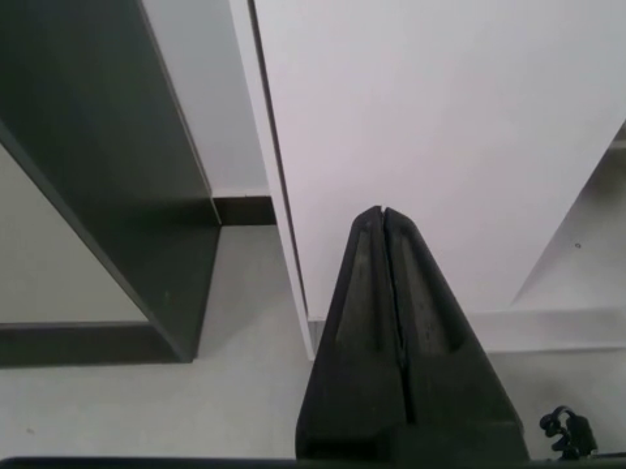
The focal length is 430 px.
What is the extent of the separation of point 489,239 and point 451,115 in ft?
0.545

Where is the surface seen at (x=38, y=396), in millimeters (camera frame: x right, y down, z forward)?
(-409, 243, 663)

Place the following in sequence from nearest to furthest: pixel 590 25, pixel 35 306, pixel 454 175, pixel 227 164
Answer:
pixel 590 25 → pixel 454 175 → pixel 35 306 → pixel 227 164

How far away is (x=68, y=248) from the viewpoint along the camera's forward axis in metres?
0.439

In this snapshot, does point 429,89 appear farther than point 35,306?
No

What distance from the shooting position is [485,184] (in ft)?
1.175

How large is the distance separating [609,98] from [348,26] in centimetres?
19.6

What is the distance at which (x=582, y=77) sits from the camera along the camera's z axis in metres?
0.276

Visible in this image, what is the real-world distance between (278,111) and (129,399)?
0.539m

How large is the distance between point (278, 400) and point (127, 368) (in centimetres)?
24.4

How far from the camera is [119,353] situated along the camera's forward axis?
67.2 centimetres

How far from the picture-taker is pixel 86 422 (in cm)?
63.4

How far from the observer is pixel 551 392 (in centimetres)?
60.7

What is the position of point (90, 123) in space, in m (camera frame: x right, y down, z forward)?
(-0.212, -0.107, 0.426)

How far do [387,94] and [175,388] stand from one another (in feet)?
1.813

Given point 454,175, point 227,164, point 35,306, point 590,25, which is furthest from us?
point 227,164

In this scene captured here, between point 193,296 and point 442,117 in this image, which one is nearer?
point 442,117

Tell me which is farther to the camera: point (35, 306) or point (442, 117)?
point (35, 306)

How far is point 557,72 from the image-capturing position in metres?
0.274

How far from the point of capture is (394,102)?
296 millimetres

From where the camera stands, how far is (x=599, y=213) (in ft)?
1.976

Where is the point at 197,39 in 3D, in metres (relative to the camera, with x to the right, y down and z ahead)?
(-0.146, -0.249, 0.559)

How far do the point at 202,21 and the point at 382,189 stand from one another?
345 mm
